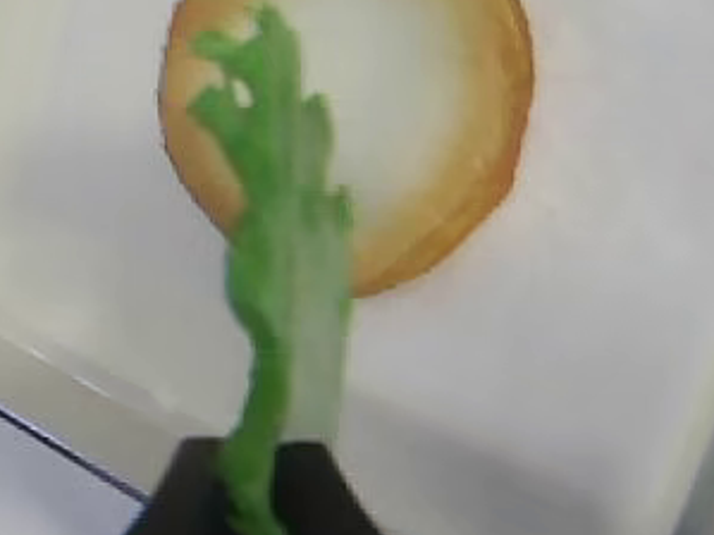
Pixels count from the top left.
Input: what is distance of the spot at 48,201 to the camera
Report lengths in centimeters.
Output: About 34.1 cm
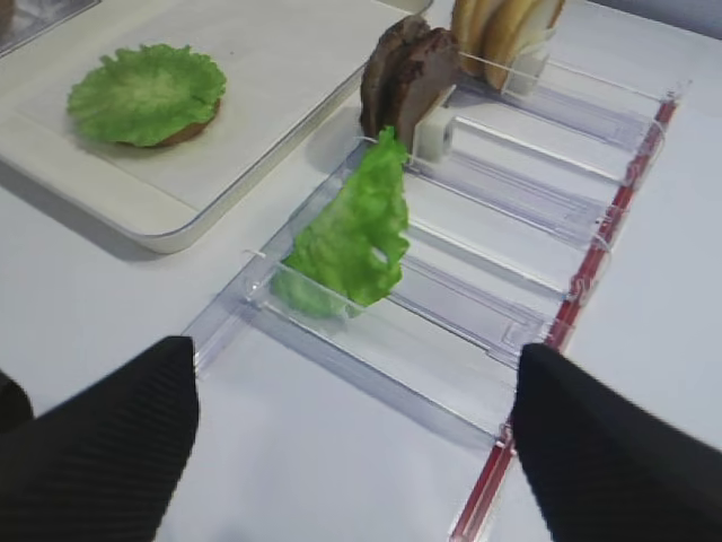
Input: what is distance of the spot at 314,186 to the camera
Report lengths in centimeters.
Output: About 39.8 cm
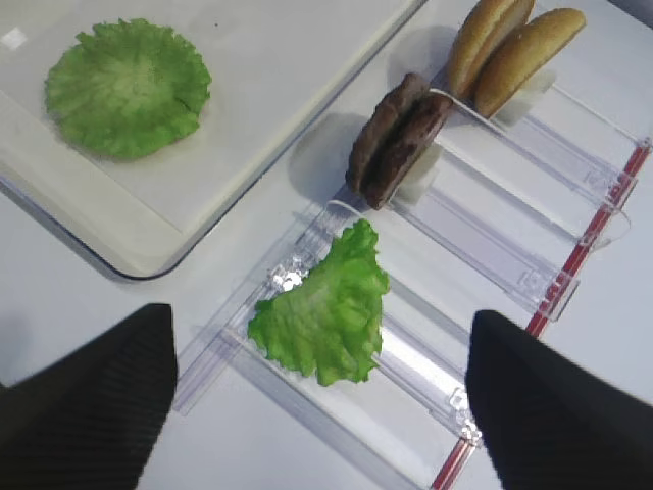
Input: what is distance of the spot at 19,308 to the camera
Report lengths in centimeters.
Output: About 33.3 cm
